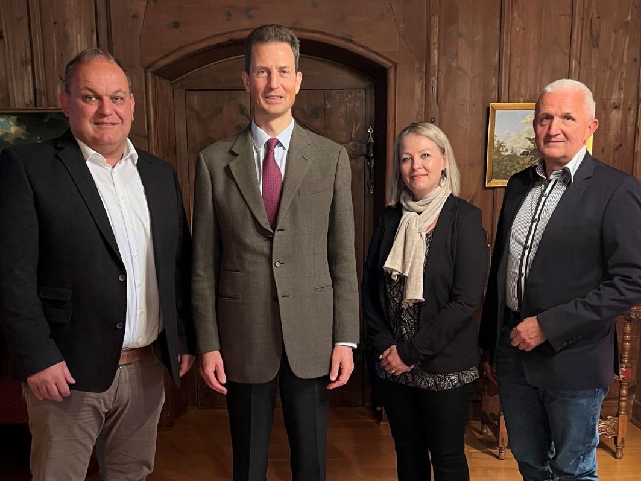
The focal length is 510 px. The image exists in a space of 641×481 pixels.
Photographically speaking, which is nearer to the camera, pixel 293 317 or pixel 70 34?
pixel 293 317

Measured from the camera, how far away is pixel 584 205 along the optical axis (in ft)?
5.31

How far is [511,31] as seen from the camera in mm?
2899

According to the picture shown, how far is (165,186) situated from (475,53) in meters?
2.06

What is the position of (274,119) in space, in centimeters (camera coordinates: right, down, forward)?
(-14, -38, 158)

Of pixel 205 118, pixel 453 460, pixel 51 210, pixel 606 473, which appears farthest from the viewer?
pixel 205 118

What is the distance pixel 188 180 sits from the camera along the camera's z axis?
3.21m

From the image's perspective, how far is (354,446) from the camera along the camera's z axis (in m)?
2.87

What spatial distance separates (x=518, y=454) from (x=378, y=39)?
2183 millimetres

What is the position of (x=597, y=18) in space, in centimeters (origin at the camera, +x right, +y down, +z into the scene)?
(158, -126, 290)

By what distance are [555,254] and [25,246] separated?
1595mm

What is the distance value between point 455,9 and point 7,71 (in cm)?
253

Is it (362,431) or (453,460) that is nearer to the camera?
(453,460)

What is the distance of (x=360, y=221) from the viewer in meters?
3.30

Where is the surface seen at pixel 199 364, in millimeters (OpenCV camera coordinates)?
(-408, 416, 1706)

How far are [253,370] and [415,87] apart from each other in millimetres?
1984

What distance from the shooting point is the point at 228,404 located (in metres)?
1.68

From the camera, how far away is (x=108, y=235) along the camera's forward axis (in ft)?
4.87

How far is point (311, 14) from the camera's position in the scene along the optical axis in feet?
9.20

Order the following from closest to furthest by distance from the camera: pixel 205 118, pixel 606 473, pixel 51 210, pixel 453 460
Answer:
pixel 51 210
pixel 453 460
pixel 606 473
pixel 205 118

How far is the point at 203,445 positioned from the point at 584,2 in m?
3.31

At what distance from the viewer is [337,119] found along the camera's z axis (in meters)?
3.19
